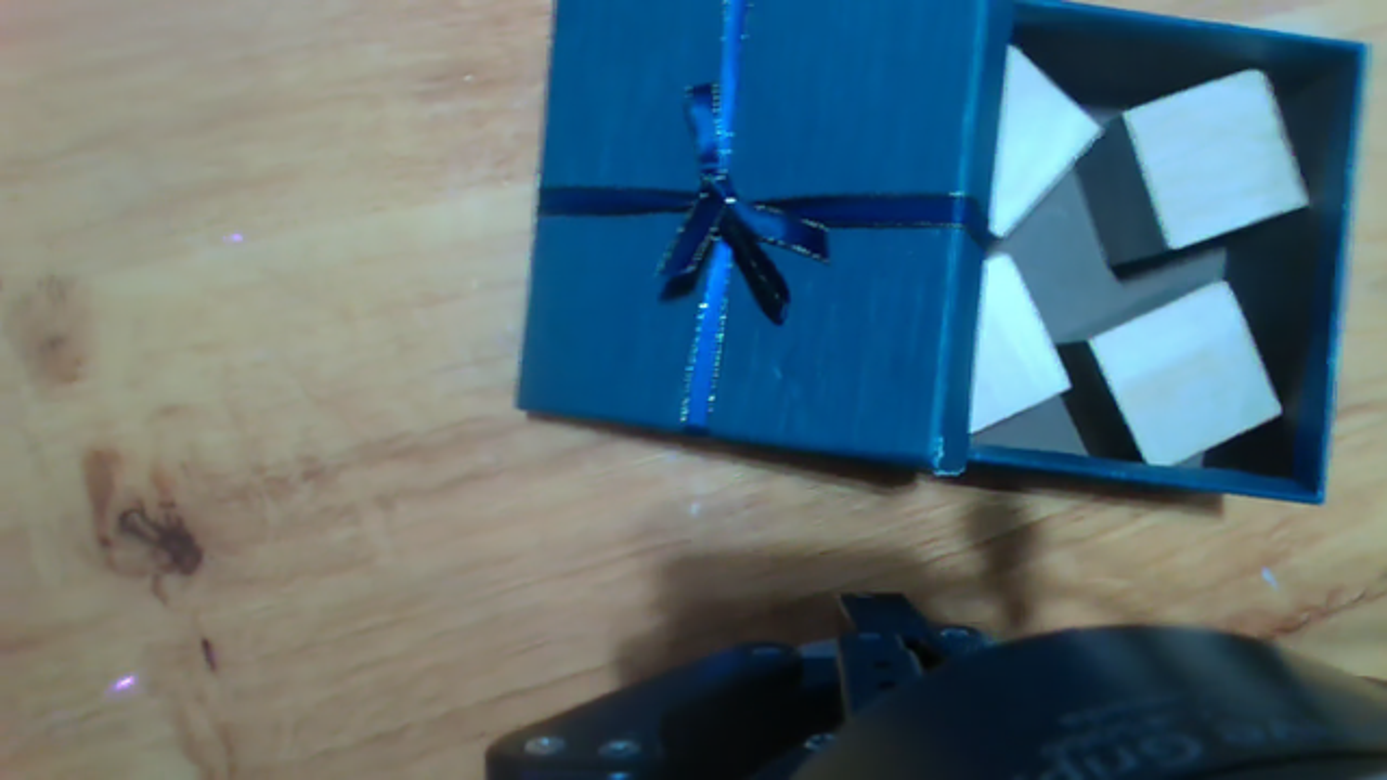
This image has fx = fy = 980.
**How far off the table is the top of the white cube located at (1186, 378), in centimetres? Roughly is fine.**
5 cm

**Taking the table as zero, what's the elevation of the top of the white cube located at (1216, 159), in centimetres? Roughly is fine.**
5 cm

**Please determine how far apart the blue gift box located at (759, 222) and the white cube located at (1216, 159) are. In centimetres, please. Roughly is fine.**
16 cm

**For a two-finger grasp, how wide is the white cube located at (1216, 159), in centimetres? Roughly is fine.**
5 cm

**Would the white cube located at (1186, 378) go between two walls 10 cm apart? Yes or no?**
Yes

